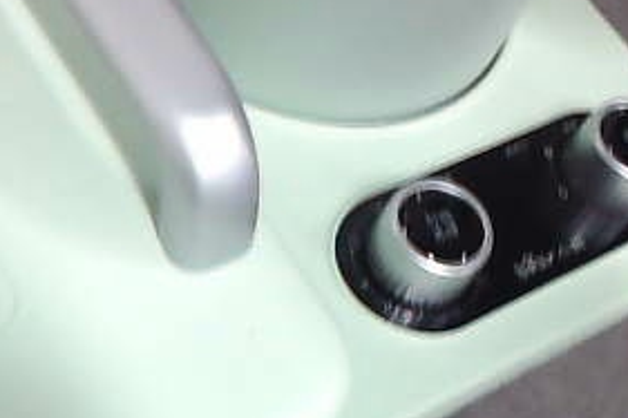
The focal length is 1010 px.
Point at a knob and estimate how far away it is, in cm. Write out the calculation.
Location: (430, 244)
Endpoints: (385, 287), (475, 197)
Span in the image = √((475 - 385)² + (287 - 197)²) = 127 px
Physical span ≈ 3.8 cm
Distance from the camera = focal length · physical span / span in the image = 1010 · 3.8 / 127 = 30.2 cm
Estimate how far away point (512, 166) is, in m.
0.329
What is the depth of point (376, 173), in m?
0.317
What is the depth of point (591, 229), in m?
0.326
